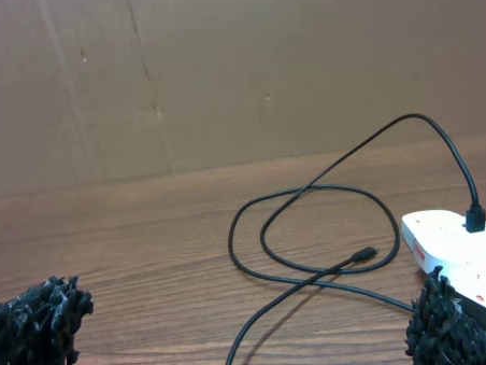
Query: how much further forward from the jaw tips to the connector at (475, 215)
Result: 17.1 centimeters
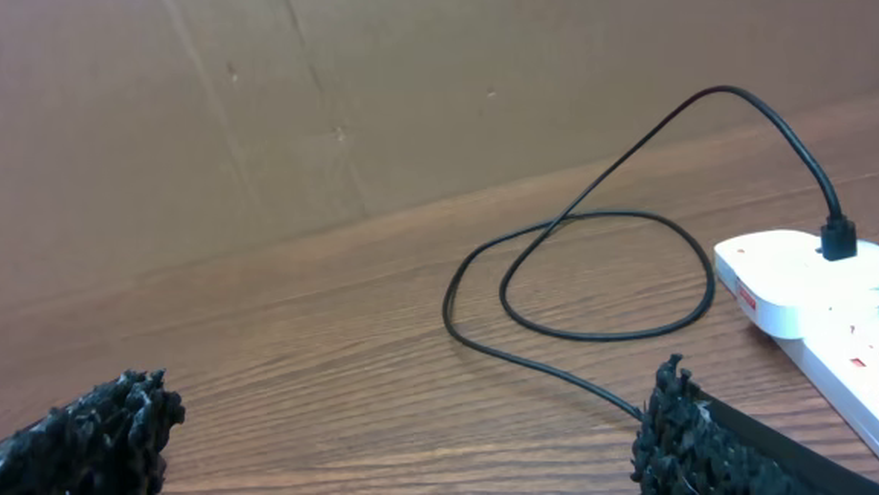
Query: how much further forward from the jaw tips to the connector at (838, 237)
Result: 16.0 centimeters
